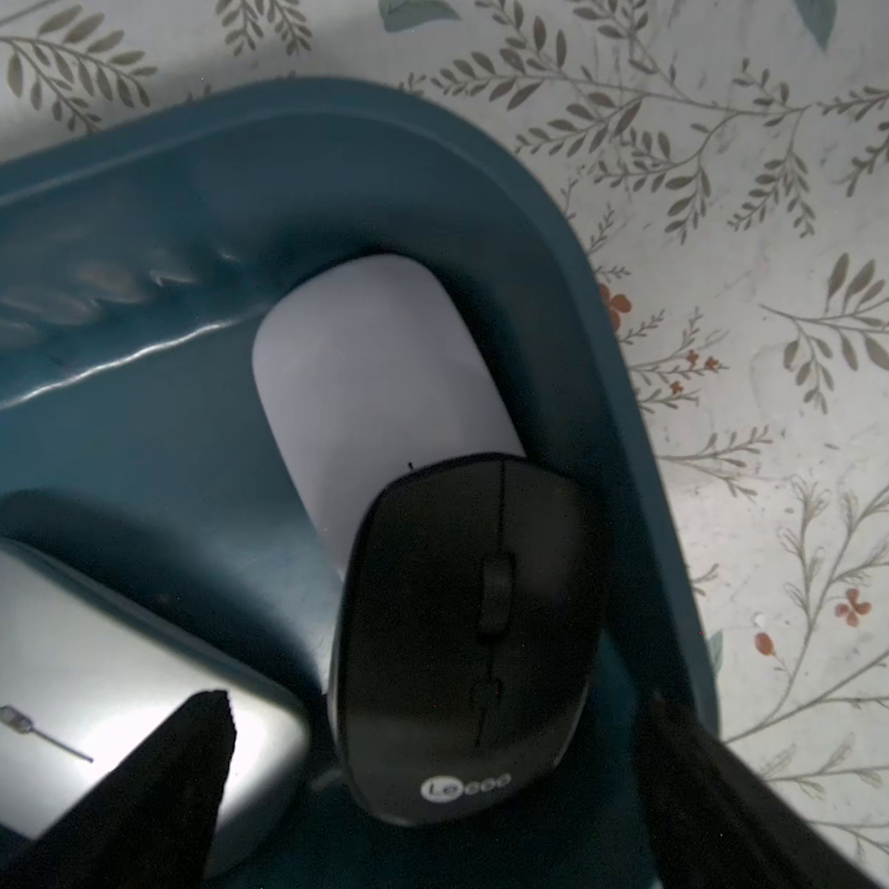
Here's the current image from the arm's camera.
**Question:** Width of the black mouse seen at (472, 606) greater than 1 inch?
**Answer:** Yes.

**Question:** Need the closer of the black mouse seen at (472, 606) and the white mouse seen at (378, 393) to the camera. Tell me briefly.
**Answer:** Should be the black mouse.

